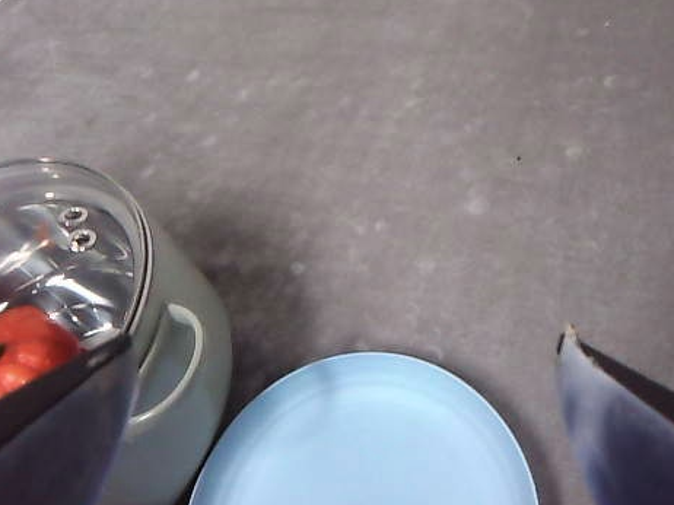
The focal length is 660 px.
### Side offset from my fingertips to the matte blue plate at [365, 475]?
It's 0.4in right.

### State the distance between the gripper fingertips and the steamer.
I estimate 9.5in.

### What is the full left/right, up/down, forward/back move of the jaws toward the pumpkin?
Move 7.7in left, 5.4in down and 8.4in forward.

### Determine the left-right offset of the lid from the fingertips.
I'd say 9.1in left.

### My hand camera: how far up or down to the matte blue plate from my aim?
Roughly 8.1in down.

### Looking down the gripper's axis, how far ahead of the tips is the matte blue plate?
7.6in more.

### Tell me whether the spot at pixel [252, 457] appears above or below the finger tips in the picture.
The spot at pixel [252, 457] appears below the finger tips in the picture.

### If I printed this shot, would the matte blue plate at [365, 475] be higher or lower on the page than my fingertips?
In the shot, the matte blue plate at [365, 475] appears lower than the fingertips.

